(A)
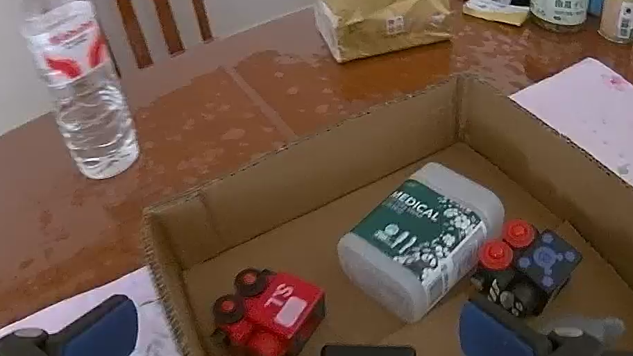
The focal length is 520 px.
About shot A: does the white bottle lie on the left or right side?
left
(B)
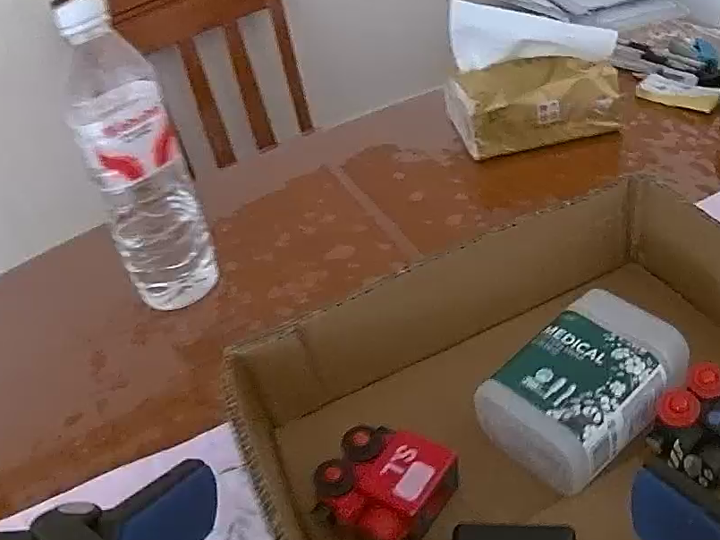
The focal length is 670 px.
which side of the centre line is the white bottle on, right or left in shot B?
left
